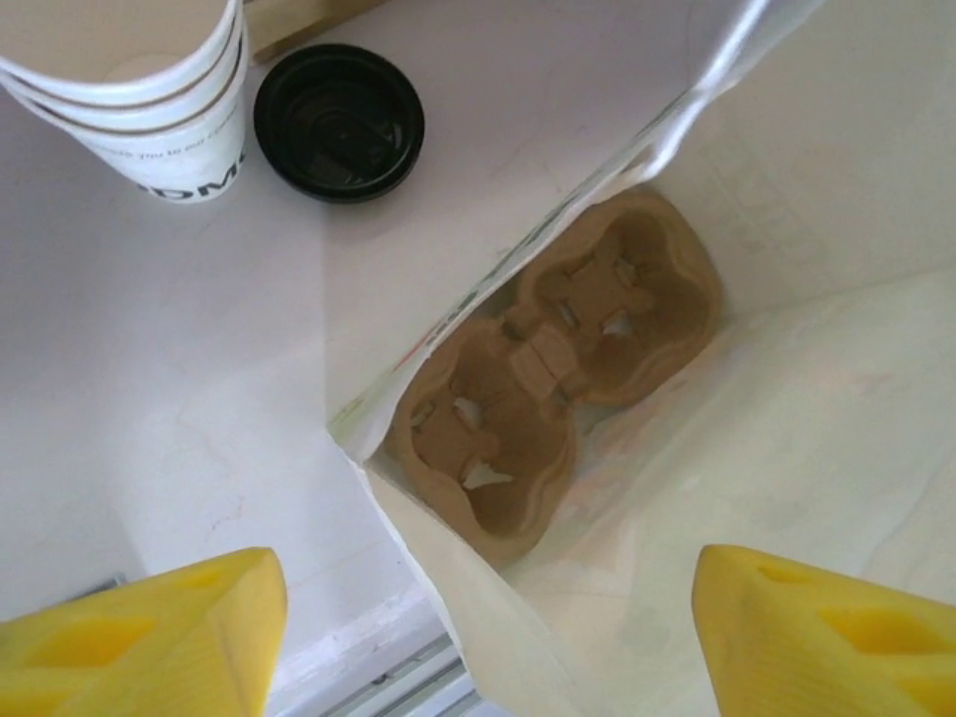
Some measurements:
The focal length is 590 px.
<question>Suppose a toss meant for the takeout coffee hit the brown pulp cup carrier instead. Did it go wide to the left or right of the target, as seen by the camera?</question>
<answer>right</answer>
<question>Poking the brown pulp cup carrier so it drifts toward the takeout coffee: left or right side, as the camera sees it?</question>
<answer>right</answer>
